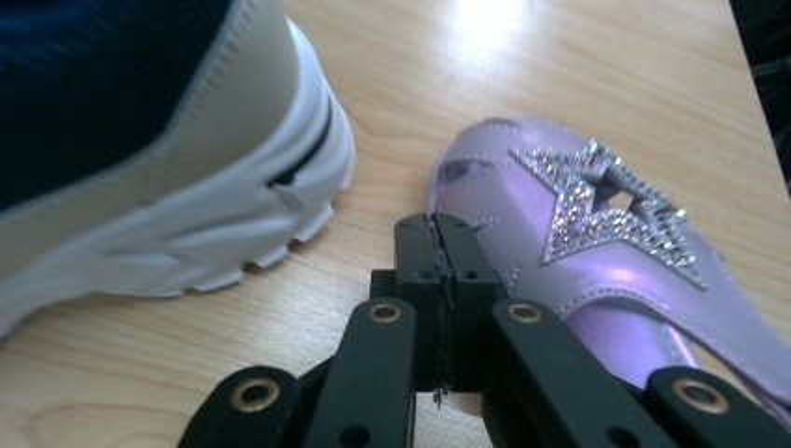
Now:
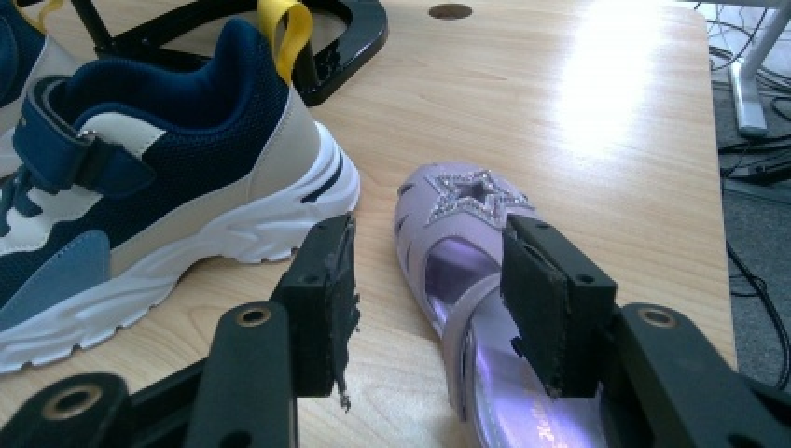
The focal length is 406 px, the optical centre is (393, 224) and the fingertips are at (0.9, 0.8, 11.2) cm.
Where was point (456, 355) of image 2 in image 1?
out of view
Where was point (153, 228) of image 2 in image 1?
out of view
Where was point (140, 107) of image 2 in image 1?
out of view
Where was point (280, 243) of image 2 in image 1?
[224, 262]
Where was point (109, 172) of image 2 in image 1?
out of view
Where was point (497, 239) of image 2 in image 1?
[703, 308]
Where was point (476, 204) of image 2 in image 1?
[638, 226]
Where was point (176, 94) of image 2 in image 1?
out of view
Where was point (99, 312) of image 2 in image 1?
out of view
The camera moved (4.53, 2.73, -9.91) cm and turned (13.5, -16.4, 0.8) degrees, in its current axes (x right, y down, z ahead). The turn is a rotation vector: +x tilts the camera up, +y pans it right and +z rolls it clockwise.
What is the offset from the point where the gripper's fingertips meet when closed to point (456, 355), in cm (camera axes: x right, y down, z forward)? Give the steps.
Match in image 1: out of view, so can't triangulate
Estimated depth ≈ 12.6 cm
Right of the camera = (x - centre x) · depth / focal length = (456 - 393) · 12.6 / 406 = 2.0 cm
Down from the camera = (y - centre y) · depth / focal length = (355 - 224) · 12.6 / 406 = 4.1 cm
From the fingertips = (right, down, depth) - fingertips = (2.0, 4.1, 12.6) - (0.9, 0.8, 11.2) = (1.1, 3.3, 1.4) cm
Would closing now pinch that exact spot? no
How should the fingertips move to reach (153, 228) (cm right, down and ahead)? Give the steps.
Match in image 1: out of view, so can't triangulate
Estimated depth ≈ 17.8 cm
Right of the camera = (x - centre x) · depth / focal length = (153 - 393) · 17.8 / 406 = -10.5 cm
Down from the camera = (y - centre y) · depth / focal length = (228 - 224) · 17.8 / 406 = 0.2 cm
From the fingertips = (right, down, depth) - fingertips = (-10.5, 0.2, 17.8) - (0.9, 0.8, 11.2) = (-11.4, -0.6, 6.6) cm
Would closing now pinch that exact spot? no
